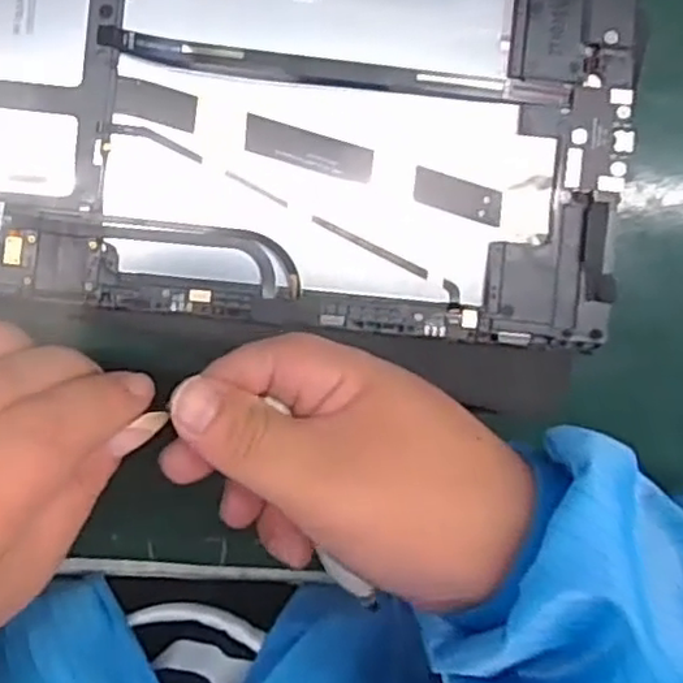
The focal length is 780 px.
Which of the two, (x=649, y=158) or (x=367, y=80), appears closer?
(x=367, y=80)

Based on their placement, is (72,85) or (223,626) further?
(223,626)

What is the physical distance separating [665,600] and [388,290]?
11.9cm

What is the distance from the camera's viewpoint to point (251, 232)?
0.271 metres

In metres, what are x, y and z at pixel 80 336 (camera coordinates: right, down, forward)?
(-0.092, -0.002, 0.263)

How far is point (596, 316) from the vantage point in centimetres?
30.2

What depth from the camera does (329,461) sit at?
0.222m

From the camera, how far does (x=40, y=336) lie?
26.0cm

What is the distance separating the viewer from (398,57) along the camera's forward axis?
277 mm

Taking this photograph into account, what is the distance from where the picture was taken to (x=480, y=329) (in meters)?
0.294

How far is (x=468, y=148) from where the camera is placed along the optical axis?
289 millimetres

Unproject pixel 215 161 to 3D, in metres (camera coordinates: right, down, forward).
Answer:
(-0.044, -0.063, 0.264)

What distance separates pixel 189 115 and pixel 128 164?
0.091ft

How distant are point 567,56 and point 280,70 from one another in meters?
0.100

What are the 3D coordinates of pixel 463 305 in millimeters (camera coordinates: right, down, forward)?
(40, -15, 293)

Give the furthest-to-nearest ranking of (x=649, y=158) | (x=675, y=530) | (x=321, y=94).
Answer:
(x=649, y=158), (x=321, y=94), (x=675, y=530)

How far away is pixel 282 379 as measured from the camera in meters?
0.238

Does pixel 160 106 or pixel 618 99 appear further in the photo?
pixel 618 99

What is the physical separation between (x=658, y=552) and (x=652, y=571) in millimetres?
11

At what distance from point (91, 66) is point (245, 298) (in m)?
0.098

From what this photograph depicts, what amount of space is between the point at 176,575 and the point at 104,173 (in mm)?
155

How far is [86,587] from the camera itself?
28.6cm

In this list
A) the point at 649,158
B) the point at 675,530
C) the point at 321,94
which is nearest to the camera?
the point at 675,530
